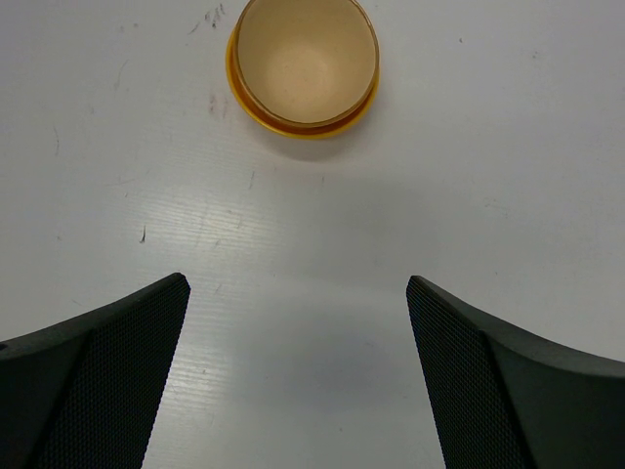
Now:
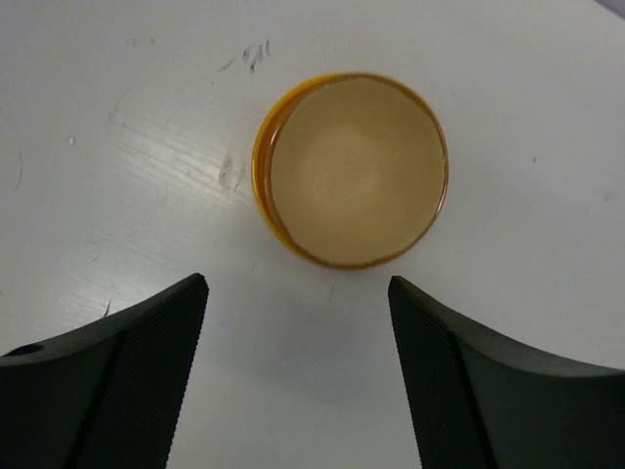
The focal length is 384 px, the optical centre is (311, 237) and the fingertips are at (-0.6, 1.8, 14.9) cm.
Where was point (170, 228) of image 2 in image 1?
[180, 158]
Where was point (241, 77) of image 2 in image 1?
[207, 34]
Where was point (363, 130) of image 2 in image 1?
[307, 39]
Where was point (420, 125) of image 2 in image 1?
[345, 10]
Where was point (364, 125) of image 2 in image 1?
[306, 33]
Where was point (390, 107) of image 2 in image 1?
[318, 5]
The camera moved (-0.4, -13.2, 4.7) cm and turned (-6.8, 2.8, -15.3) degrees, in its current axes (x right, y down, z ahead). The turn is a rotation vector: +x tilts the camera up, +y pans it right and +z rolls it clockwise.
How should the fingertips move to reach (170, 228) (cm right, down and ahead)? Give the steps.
In image 1: (180, 158)
Lens distortion: small
Corrected for the turn = (180, 158) rotated by (6.8, -2.8, 15.3) degrees = (187, 71)
Shift in y = 71 - 228 = -157 px
Pixels from centre = 71 - 237 = -166 px
Depth = (focal length * move down - pixels from centre * move ahead) / shift = (384 * (-13.2) - (-166) * 4.7) / (-157) = (-5068.8 - (-780.2)) / (-157) = -4288.6 / (-157) = 27.3 cm
Right of the camera = (x - centre x) * depth / focal length = (170 - 311) * 27.3 / 384 = -10.0 cm
Down from the camera = (y - centre y) * depth / focal length = (228 - 237) * 27.3 / 384 = -0.6 cm
From the fingertips = (right, down, depth) - fingertips = (-10.0, -0.6, 27.3) - (-0.6, 1.8, 14.9) = (-9.4, -2.4, 12.4) cm
If I closed now, would that point be between the fingertips? no
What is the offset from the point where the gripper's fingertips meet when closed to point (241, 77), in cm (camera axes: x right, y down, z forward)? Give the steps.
In image 1: (207, 34)
Lens distortion: small
Corrected for the turn = (207, 34) rotated by (6.8, -2.8, 15.3) degrees = (247, -56)
Shift in y = -56 - 77 = -133 px
Pixels from centre = -56 - 237 = -293 px
Depth = (focal length * move down - pixels from centre * move ahead) / shift = (384 * (-13.2) - (-293) * 4.7) / (-133) = (-5068.8 - (-1377.1)) / (-133) = -3691.7 / (-133) = 27.8 cm
Right of the camera = (x - centre x) * depth / focal length = (241 - 311) * 27.8 / 384 = -5.1 cm
Down from the camera = (y - centre y) * depth / focal length = (77 - 237) * 27.8 / 384 = -11.6 cm
From the fingertips = (right, down, depth) - fingertips = (-5.1, -11.6, 27.8) - (-0.6, 1.8, 14.9) = (-4.5, -13.4, 12.9) cm
If I closed now, would that point be between the fingertips? no
